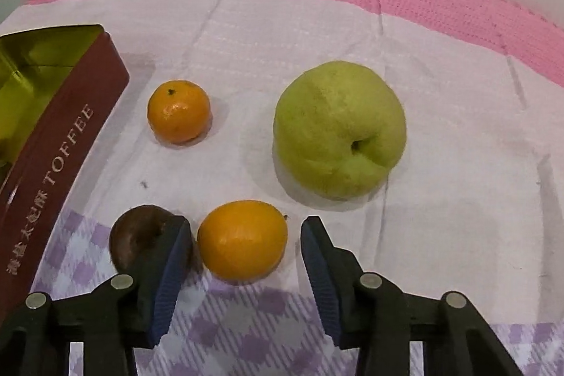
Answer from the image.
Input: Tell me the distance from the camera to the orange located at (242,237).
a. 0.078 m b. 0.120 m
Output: b. 0.120 m
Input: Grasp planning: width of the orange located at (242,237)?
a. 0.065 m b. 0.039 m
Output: b. 0.039 m
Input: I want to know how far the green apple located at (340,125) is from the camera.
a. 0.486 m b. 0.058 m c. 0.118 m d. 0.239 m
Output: c. 0.118 m
